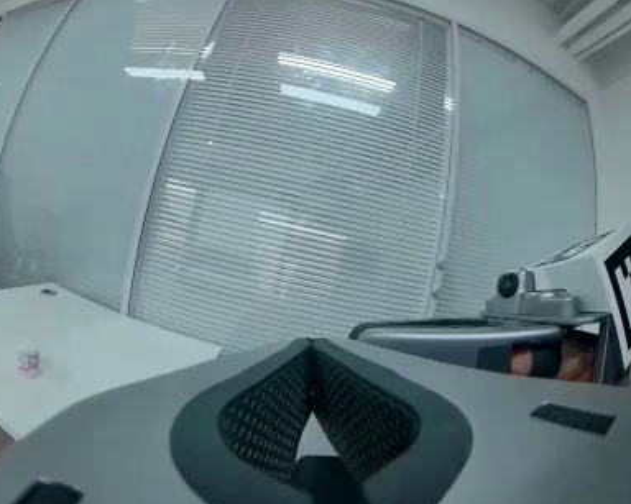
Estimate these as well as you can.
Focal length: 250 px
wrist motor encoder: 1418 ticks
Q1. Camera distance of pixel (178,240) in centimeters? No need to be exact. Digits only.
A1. 79

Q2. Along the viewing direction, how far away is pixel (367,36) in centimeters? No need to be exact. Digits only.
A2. 81

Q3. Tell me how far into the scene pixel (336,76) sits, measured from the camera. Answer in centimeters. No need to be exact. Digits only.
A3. 80

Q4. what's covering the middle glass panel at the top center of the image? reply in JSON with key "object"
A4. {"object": "window blinds"}

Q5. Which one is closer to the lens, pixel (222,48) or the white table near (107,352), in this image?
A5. white table near (107,352)

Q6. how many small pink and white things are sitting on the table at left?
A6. There is one.

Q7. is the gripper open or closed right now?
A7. closed, tips together

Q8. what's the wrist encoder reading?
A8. 1418 ticks

